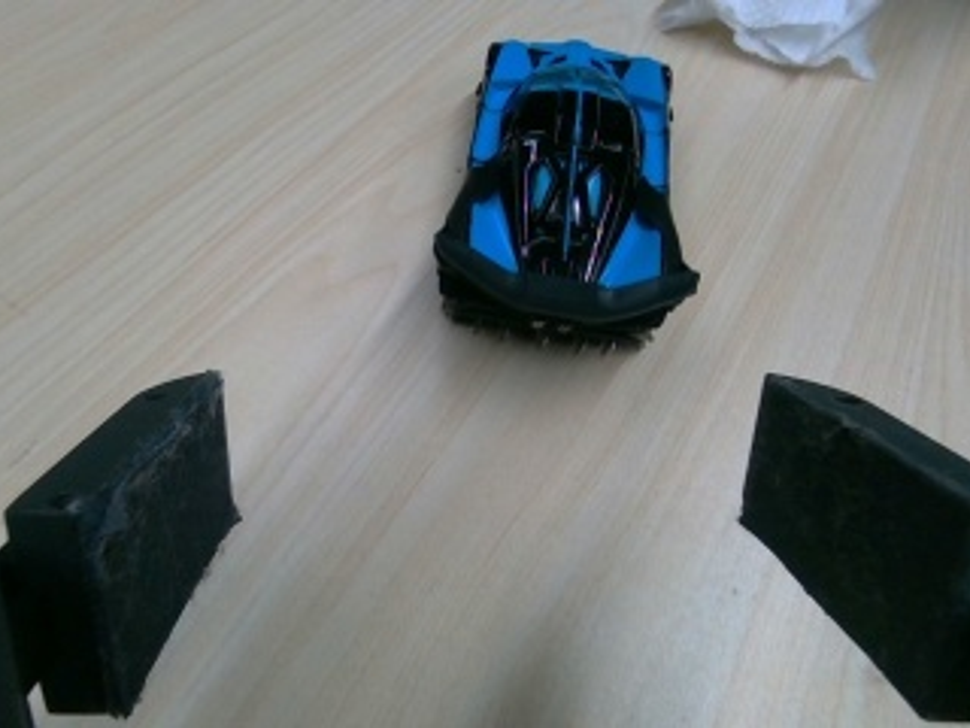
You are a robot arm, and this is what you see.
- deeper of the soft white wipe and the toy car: The soft white wipe
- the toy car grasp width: 61 millimetres
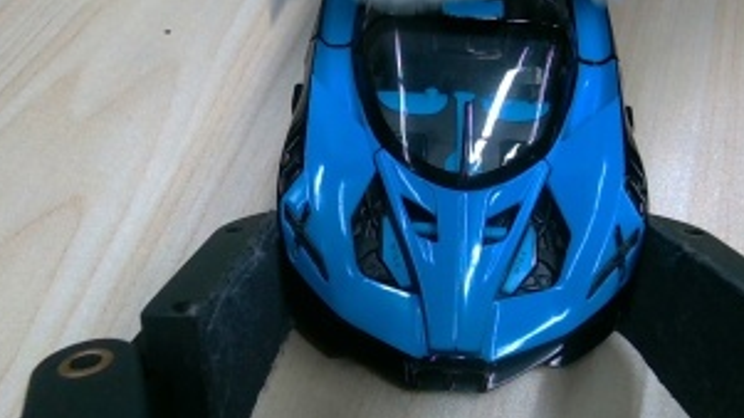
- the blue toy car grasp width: 59 millimetres
